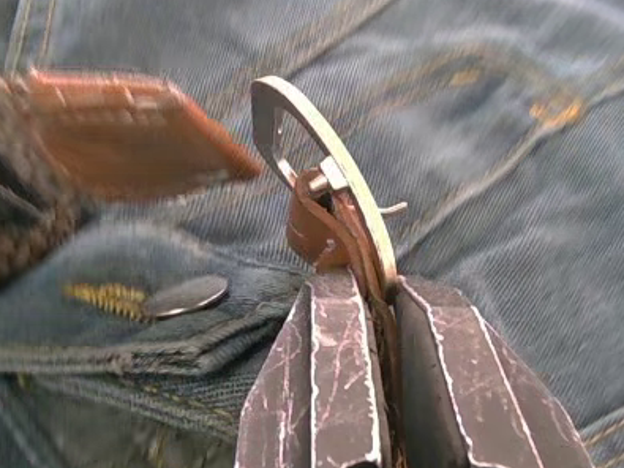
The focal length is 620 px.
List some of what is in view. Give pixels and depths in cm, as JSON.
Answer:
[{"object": "silver buckle", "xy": [326, 179], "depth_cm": 10.5}]

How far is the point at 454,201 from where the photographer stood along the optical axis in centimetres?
17.7

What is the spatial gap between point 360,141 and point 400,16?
0.186 feet

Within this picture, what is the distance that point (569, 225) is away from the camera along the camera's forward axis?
176 millimetres

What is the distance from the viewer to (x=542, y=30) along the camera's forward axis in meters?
0.210

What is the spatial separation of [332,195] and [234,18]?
12.6cm

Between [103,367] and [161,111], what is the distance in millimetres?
62

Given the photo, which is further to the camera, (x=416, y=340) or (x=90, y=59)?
(x=90, y=59)

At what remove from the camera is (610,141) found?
0.192 meters

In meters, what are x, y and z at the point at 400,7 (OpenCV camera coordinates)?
(0.031, -0.079, 0.214)

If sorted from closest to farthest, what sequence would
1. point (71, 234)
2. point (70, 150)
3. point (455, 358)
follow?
point (455, 358), point (70, 150), point (71, 234)

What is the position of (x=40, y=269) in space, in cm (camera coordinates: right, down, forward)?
(-6.3, 0.8, 14.7)

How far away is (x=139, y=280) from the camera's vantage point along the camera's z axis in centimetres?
14.8

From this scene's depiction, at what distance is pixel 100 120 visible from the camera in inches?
4.33

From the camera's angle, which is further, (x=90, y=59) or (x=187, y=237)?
(x=90, y=59)

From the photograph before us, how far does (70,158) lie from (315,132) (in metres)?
0.046

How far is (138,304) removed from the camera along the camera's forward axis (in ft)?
0.477

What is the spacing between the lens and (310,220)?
0.107 metres
